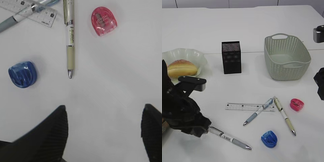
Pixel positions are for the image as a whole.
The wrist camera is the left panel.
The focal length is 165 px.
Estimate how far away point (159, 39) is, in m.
0.28
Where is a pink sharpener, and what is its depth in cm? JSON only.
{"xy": [104, 20], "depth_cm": 26.5}
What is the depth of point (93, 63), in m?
0.29
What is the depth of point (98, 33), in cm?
26.9
